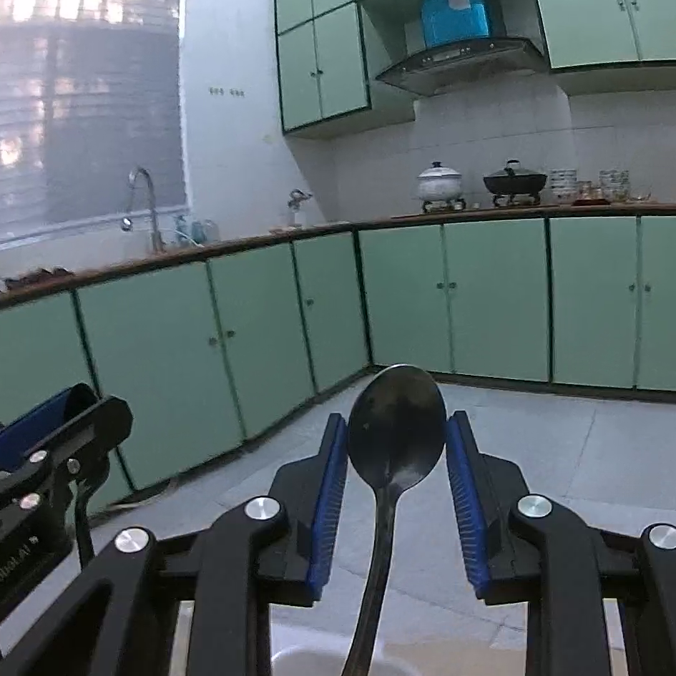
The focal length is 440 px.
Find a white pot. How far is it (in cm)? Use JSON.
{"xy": [441, 184], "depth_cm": 206.9}
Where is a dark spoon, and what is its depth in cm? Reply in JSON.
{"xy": [398, 417], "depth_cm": 11.9}
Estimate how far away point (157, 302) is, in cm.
126.3
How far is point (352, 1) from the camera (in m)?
1.915
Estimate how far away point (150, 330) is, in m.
1.244
